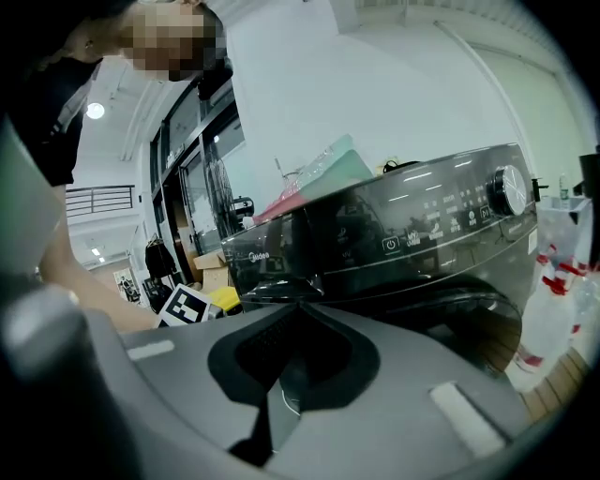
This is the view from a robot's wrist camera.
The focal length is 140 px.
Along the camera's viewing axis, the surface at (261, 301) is 243mm out.
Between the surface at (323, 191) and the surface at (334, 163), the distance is 42mm.
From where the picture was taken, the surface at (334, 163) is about 164mm away.
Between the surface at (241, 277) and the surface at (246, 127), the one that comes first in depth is the surface at (241, 277).
